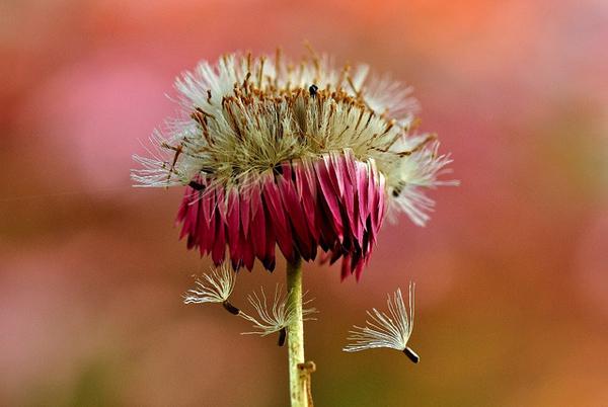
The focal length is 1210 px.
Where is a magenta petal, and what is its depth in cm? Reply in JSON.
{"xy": [296, 217], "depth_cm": 14.6}
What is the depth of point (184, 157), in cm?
15.6
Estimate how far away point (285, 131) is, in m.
0.15
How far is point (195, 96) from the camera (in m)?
0.16
